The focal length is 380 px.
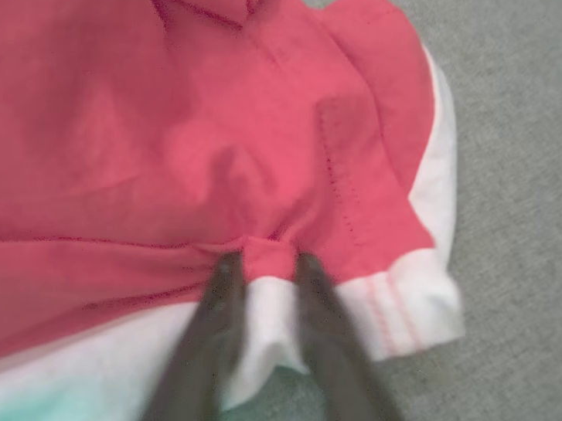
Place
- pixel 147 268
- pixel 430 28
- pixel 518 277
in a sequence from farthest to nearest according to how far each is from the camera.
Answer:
pixel 430 28
pixel 518 277
pixel 147 268

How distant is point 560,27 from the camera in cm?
16.0

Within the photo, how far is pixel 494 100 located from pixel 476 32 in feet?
0.109

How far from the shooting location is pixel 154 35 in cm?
10.3

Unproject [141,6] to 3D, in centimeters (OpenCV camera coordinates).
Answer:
(-3.7, -5.4, 10.1)

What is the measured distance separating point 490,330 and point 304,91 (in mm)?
85

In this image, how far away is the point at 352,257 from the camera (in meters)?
0.096

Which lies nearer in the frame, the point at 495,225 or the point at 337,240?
the point at 337,240

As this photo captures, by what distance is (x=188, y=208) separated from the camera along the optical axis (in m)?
0.091

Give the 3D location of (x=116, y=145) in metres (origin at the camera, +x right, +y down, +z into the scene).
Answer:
(-0.041, -0.016, 0.093)

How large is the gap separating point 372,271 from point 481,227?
0.154ft

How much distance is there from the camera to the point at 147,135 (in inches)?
3.83

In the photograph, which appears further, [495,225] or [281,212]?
[495,225]

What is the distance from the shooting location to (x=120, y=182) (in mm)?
90

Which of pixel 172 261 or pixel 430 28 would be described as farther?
pixel 430 28

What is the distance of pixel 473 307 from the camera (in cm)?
10.8

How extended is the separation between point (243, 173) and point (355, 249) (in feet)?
0.114

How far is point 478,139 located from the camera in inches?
5.14

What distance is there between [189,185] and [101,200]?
2.1 centimetres

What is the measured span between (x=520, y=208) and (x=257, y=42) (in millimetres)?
97

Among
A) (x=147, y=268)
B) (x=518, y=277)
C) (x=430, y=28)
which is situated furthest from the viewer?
(x=430, y=28)

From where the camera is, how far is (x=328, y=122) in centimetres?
10.5

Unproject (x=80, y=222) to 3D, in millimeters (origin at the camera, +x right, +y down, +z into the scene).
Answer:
(-47, 3, 87)
